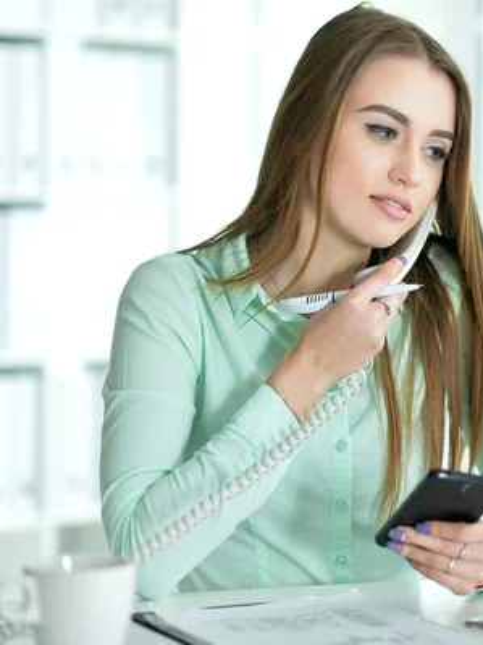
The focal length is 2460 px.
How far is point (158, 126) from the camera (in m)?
6.048
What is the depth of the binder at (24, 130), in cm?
574.9
